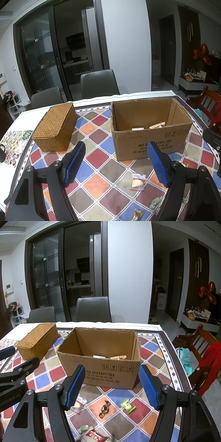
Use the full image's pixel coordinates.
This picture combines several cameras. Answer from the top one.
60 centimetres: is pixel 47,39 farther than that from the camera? yep
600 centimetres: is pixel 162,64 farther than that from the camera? nope
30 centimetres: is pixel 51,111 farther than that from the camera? yep
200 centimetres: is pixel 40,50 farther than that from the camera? nope
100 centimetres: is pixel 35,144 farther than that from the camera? nope
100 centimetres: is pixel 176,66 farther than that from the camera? yep
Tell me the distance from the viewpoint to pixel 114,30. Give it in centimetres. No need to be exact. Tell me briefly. It's about 105 centimetres away.
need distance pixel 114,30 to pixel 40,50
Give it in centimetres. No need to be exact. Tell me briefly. roughly 119 centimetres
